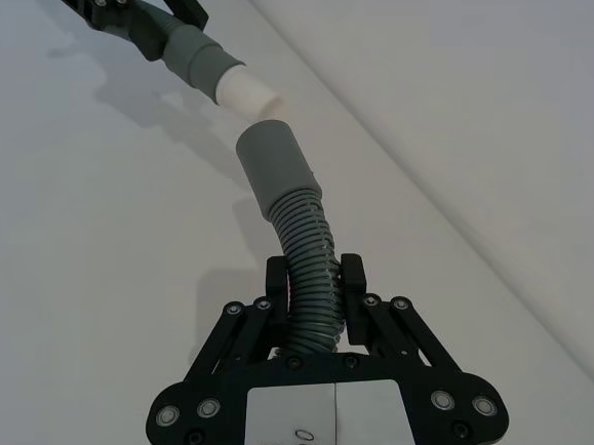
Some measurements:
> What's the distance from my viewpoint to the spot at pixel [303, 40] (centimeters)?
49.3 cm.
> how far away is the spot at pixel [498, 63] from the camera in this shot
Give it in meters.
0.336 m.
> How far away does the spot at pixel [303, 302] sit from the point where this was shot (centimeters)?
15.3 cm.
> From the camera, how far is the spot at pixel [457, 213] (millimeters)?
385 mm.
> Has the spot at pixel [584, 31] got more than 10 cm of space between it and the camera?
Yep.
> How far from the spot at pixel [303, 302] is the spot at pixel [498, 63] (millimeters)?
298 mm.
